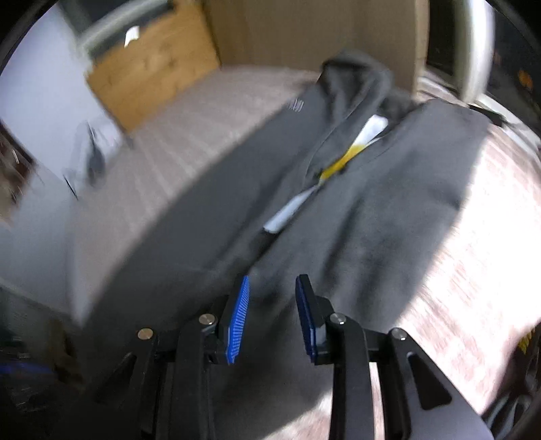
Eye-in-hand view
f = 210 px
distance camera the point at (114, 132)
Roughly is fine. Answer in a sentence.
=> The point at (114, 132) has a depth from the camera of 47 cm.
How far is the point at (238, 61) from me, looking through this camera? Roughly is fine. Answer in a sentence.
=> The photo places the point at (238, 61) at a depth of 47 cm.
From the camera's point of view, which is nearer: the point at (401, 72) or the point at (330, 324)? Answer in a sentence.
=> In this photo, of the point at (401, 72) and the point at (330, 324), the one closer to the camera is the point at (330, 324).
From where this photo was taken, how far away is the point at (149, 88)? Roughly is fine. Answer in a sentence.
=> The z-distance from the camera to the point at (149, 88) is 45 cm.
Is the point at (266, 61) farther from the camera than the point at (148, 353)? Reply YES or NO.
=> YES
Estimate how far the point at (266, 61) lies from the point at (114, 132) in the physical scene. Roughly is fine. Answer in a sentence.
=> Measured point to point, the point at (114, 132) and the point at (266, 61) are 50 cm apart.
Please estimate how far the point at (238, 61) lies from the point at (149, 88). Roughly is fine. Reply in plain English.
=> Straight-line distance, the point at (238, 61) to the point at (149, 88): 28 cm.
